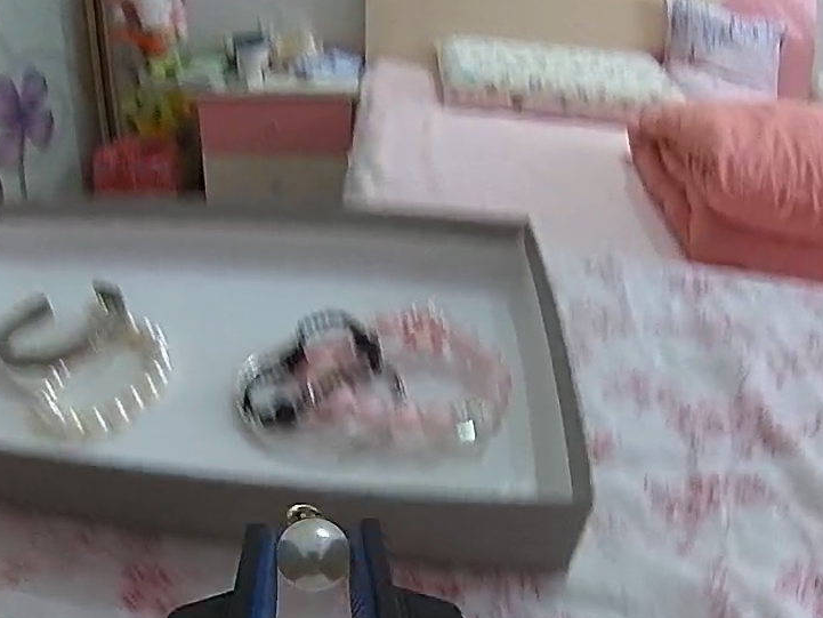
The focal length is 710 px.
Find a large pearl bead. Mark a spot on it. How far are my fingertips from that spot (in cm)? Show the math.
Where the fingertips would meet: pixel (320, 561), depth ≈ 12.9 cm
Large pearl bead: pixel (312, 551), depth ≈ 11.9 cm
Forward = object depth - fingertip depth = 11.9 - 12.9 = -1.0 cm
Right of the fingertips ≈ -0.2 cm
Down from the fingertips ≈ -0.5 cm
Total distance = √(forward² + right² + down²) = √((-1.0)² + (-0.2)² + (-0.5)²) = 1.1 cm
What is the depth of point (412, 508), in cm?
20.4
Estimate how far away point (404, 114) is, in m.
1.62
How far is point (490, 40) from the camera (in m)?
1.90
